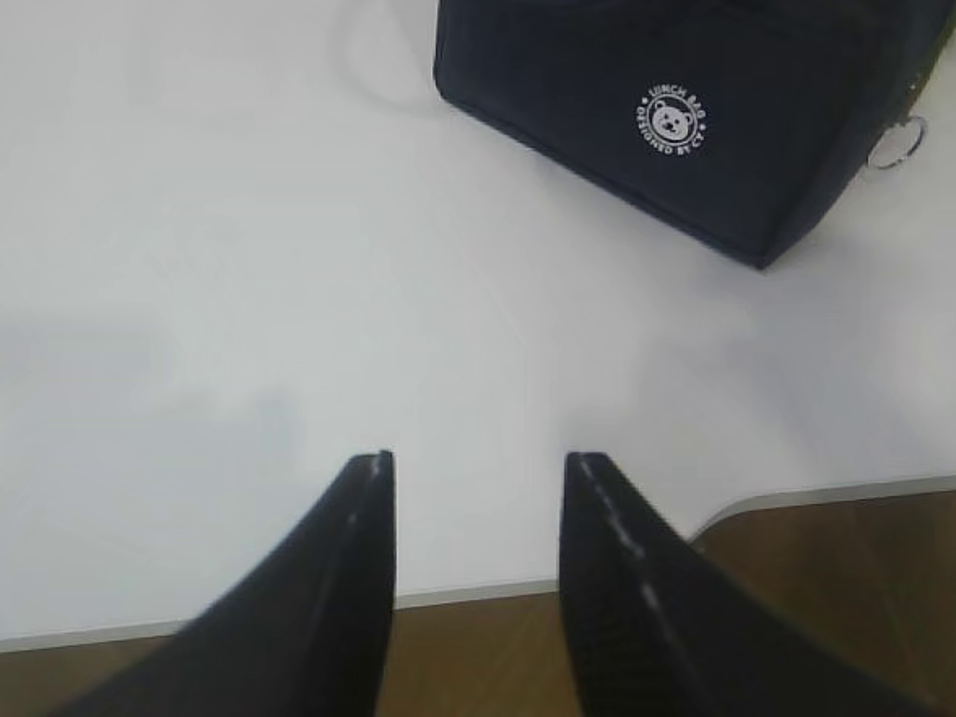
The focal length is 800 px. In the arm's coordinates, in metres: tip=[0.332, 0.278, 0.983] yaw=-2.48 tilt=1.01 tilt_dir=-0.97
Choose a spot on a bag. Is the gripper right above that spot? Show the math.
Bag: at (717, 78)
Where the gripper would land: below the picture
Offset right in the picture: about 0.099 m
Offset up in the picture: about 0.208 m
Picture right, in the arm's axes = (cos(yaw), sin(yaw)) = (cos(-2.48), sin(-2.48)) = (-0.789, -0.614)
Picture up, in the arm's axes = (-sin(yaw), cos(yaw)) = (0.614, -0.789)
Move = offset right * picture right + offset up * picture up = 0.099 * (-0.789, -0.614) + 0.208 * (0.614, -0.789) = (0.050, -0.225) m
Goal = tip + move = (0.332, 0.278) + (0.050, -0.225) = (0.382, 0.053) m
Length of the move = sqrt(0.050^2 + (-0.225)^2) = 0.230 m
Lined up (within 0.02 m)? 0.230 >= 0.02, so no
